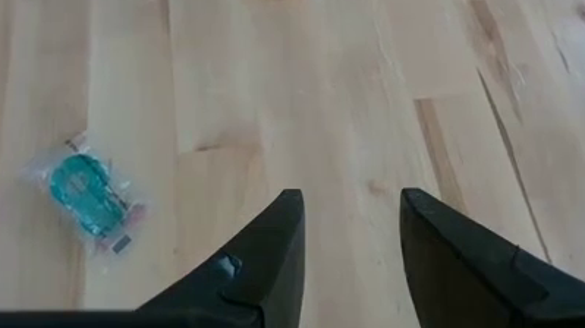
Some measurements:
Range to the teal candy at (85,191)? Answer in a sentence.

In camera coordinates, the teal candy at (85,191) has a depth of 233 millimeters.

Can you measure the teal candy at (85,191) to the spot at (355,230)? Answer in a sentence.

The teal candy at (85,191) and the spot at (355,230) sit about 131 millimeters from each other.

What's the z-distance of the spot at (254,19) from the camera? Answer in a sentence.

Along the camera's viewing axis, the spot at (254,19) is 284 millimeters out.

